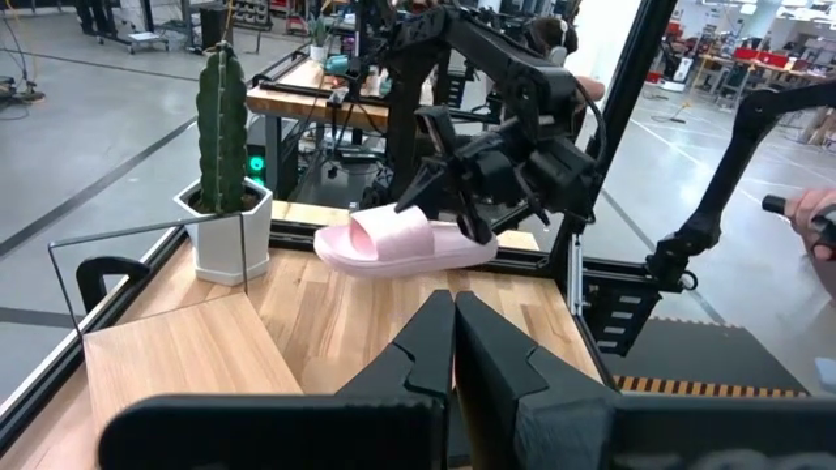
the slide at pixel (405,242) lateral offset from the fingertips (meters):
0.030 left
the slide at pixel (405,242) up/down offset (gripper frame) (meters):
0.123 down
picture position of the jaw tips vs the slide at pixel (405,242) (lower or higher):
lower
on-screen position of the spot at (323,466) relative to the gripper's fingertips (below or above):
below
